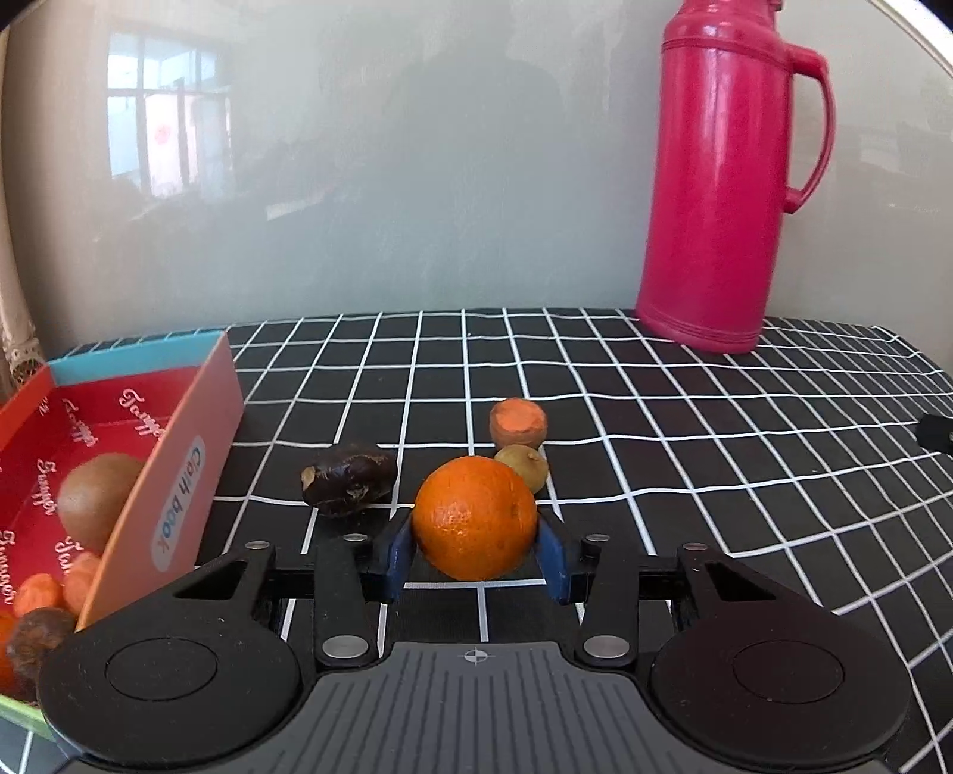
Question: Keeping the dark brown date-like fruit at x=350, y=486 where it is, which way must the kiwi be moved to reach it, right or left?
Answer: Right

Question: Toward which side of the frame must the tall pink thermos be moved to get to the dark brown date-like fruit at x=350, y=486? Say left or right.
Answer: Left

Question: Toward the kiwi in the image: is the tall pink thermos moved up or down?
Answer: Down

